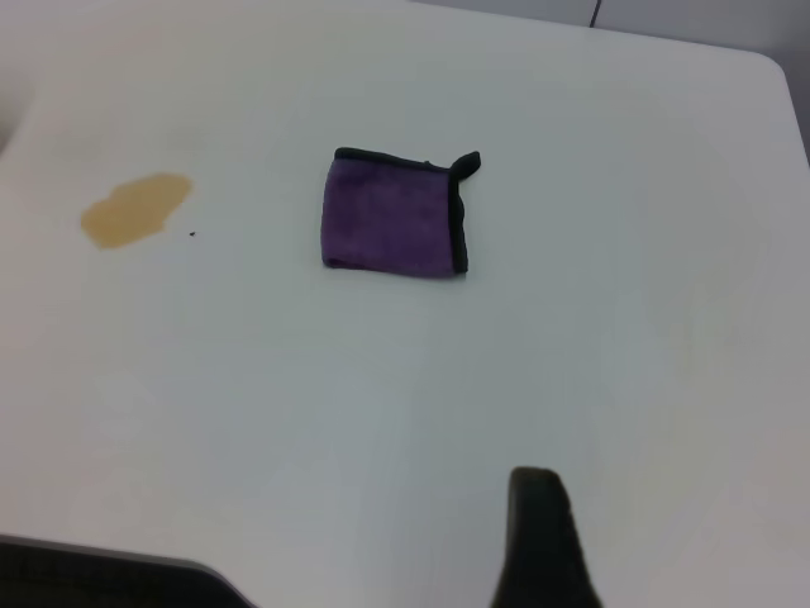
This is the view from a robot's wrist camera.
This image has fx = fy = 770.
Prompt: Looking at this photo, which side of the rag holds the stain, right or left?
A: right
B: left
Response: B

Prompt: Suppose a robot must pull the stain, not push it, so it lines up with the image centre. Which side of the stain should the gripper hold, right or left?
A: left
B: right
Response: B

